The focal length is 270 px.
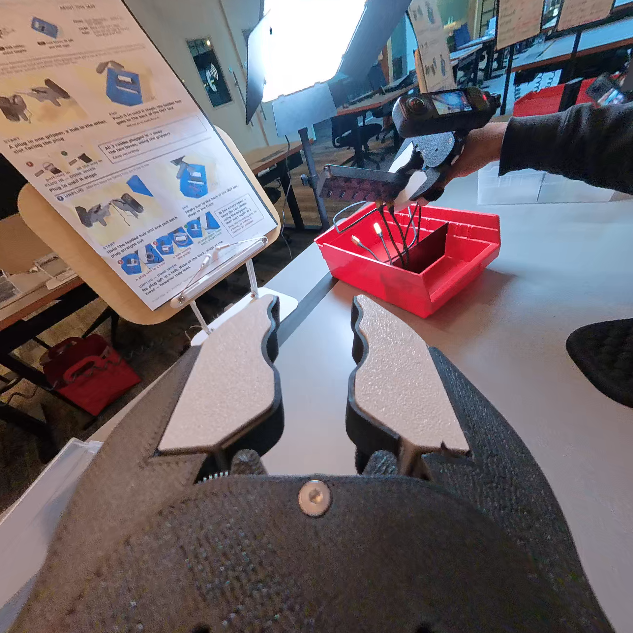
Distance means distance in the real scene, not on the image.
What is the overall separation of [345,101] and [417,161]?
12.556 ft

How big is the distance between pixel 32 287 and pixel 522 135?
185.0 cm

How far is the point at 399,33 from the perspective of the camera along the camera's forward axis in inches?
192.11

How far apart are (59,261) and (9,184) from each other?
1.273ft

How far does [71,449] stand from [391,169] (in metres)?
0.616

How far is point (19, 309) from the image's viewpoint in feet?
3.628

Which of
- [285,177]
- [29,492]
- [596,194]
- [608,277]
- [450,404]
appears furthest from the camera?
[285,177]

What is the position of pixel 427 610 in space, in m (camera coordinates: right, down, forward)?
(0.016, 0.042, 0.038)

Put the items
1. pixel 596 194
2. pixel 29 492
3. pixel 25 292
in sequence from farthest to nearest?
pixel 25 292 > pixel 596 194 > pixel 29 492

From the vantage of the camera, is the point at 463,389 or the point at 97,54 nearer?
the point at 463,389

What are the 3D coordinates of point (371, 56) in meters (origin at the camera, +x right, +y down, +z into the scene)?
(0.125, -0.591, 0.604)

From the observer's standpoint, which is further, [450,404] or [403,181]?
[403,181]

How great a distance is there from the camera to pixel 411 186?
41.5 centimetres

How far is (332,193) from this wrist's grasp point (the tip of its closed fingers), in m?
0.333

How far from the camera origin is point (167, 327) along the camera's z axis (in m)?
2.010

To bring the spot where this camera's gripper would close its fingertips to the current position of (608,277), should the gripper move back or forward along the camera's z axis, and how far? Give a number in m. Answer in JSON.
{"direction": "forward", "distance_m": 0.290}

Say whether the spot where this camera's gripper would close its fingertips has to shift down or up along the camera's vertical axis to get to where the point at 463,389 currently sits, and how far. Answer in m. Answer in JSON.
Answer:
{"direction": "down", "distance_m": 0.030}

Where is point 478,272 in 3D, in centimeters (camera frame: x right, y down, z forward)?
(29.6, -8.1, 48.4)

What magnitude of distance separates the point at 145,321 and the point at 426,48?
46.50 inches

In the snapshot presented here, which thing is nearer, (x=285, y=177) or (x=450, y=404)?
(x=450, y=404)

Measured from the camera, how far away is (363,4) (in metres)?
0.484

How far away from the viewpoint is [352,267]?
543 mm

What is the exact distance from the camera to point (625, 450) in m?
0.273

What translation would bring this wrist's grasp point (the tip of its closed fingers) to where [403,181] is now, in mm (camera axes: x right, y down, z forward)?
(141, -210, 287)

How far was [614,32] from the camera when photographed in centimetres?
183.5

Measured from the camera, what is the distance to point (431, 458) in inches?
2.39

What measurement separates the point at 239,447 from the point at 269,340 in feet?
0.130
